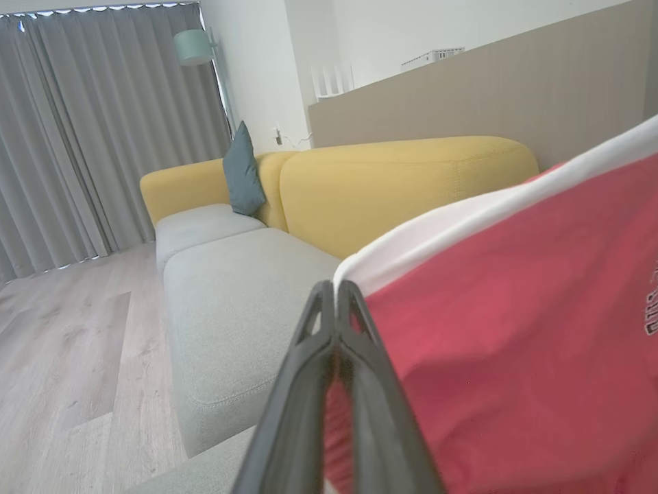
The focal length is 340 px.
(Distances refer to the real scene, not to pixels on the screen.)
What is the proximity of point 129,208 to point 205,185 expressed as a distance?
3.872 ft

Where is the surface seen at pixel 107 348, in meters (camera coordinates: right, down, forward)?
(-1.026, 0.472, 1.521)

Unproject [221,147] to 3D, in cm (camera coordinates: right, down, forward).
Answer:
(-114.3, -104.8, 360.7)

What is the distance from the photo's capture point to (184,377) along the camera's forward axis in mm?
675

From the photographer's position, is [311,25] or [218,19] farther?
[218,19]

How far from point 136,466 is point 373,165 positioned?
1.061 m

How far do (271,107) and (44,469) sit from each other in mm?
2185

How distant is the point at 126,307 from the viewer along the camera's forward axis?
6.408ft

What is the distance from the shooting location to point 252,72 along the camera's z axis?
8.151ft

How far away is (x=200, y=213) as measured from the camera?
2.302m

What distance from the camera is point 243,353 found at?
2.232ft

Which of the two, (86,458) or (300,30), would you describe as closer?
(86,458)

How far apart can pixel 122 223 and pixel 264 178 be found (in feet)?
7.446

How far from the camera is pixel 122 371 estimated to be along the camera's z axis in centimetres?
132.6

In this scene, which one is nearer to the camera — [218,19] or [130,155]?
[218,19]

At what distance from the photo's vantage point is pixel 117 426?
103.5 centimetres

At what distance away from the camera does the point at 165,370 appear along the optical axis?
1280 millimetres

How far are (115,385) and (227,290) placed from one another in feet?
2.315

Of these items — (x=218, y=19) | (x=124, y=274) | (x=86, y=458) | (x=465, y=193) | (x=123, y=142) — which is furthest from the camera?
(x=123, y=142)

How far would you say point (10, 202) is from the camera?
2.879 m

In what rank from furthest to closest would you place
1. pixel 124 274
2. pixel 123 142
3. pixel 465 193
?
pixel 123 142, pixel 124 274, pixel 465 193

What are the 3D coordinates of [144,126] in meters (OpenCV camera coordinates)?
(-1.776, -1.157, 3.260)

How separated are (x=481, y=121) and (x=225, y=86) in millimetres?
3041
